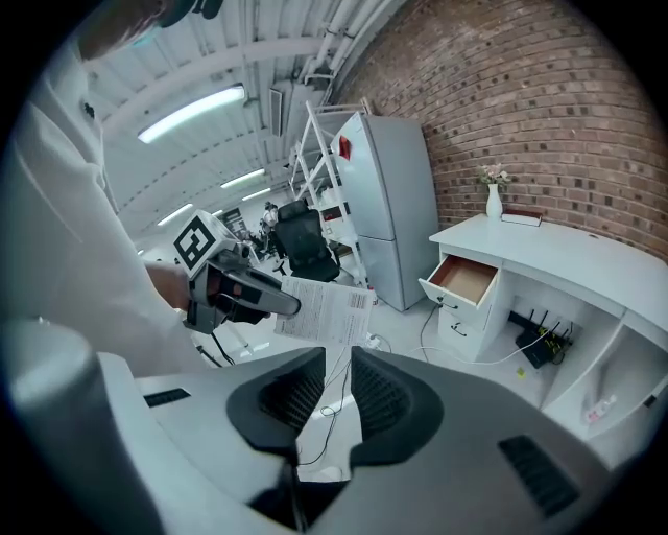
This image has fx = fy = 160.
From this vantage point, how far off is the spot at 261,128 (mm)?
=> The spot at 261,128 sits about 2475 mm away.
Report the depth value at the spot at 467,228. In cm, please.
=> Estimated at 75.4 cm.
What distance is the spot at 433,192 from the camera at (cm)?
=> 116.4 cm, roughly.
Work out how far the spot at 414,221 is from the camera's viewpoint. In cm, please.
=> 117.0 cm from the camera.
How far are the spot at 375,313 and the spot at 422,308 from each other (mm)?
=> Around 475 mm, point to point.
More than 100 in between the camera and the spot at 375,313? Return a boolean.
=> False
